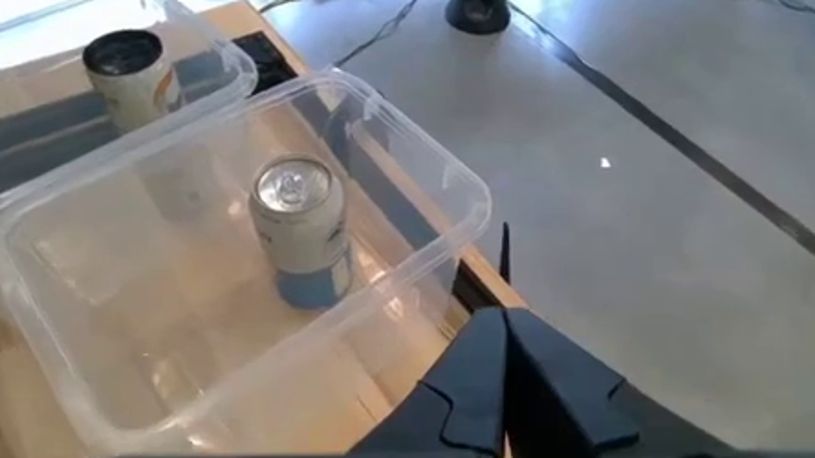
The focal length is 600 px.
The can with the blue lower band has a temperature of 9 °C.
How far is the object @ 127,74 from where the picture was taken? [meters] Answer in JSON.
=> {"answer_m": 0.426}
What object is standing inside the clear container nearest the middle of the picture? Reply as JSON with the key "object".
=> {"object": "drink can"}
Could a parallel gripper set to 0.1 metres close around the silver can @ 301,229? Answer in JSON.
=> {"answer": true}
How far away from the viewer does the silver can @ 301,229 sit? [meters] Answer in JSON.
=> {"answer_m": 0.406}
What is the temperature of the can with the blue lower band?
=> 9 °C
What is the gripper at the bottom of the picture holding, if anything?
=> Nothing, it is empty
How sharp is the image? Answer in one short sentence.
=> The image is somewhat soft and lacks fine detail.
